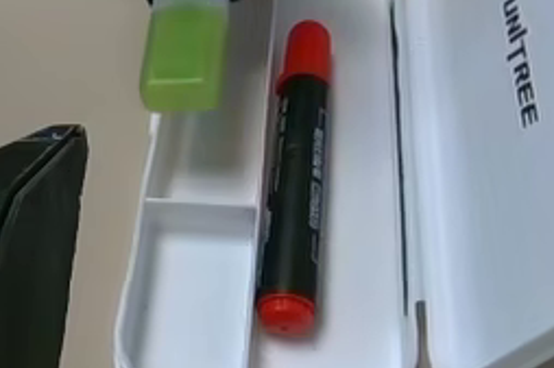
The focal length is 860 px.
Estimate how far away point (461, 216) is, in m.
0.26
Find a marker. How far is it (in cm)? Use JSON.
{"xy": [286, 297], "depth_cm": 24.7}
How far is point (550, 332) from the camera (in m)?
0.19
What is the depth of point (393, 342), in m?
0.25
